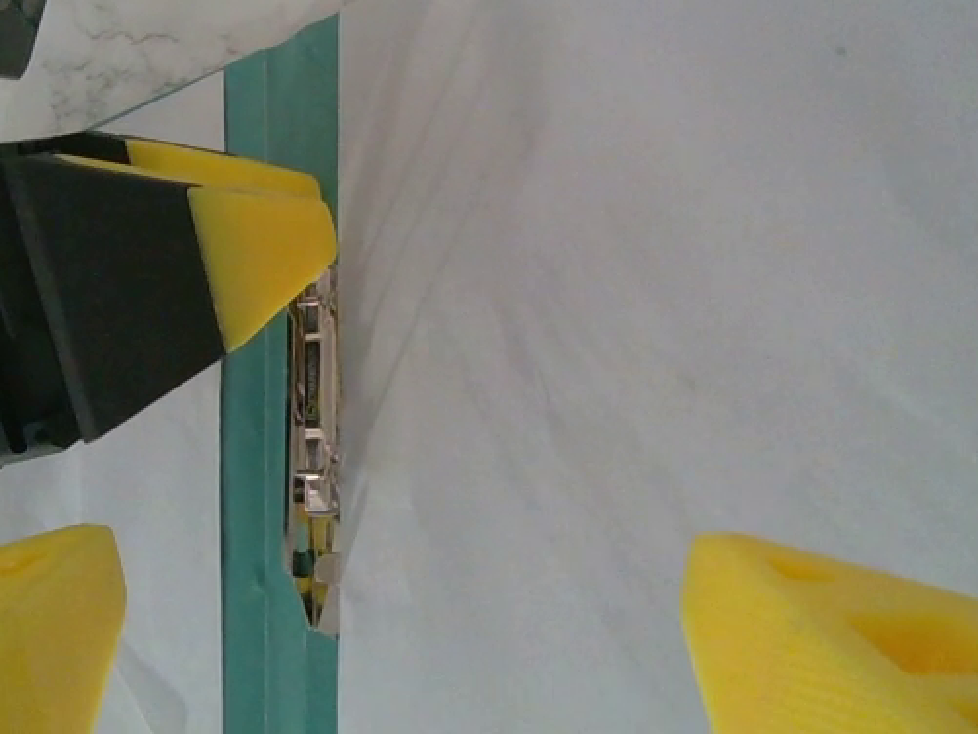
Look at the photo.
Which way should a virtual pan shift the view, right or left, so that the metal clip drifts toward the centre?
left
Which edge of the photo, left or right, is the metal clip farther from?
right
